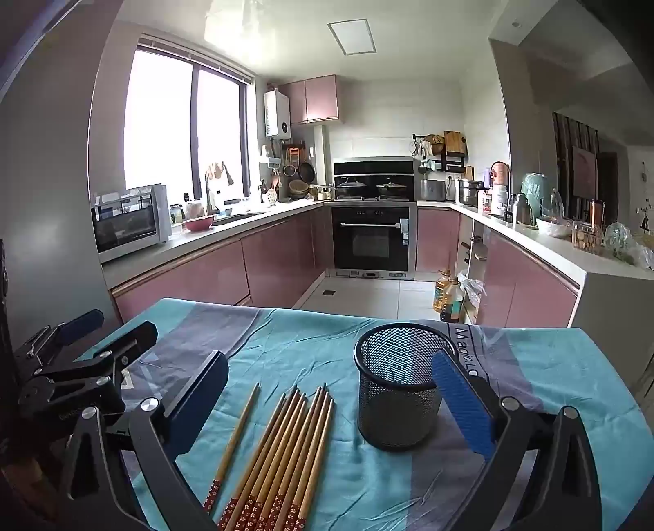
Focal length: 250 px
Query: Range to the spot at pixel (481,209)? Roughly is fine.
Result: about 1.59 m
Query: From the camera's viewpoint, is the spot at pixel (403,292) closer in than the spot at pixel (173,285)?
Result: no
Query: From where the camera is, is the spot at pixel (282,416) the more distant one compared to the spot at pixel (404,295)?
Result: no
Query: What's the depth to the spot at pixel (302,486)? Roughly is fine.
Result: about 0.16 m
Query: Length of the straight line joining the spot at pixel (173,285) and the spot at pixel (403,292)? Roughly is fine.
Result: about 1.91 m
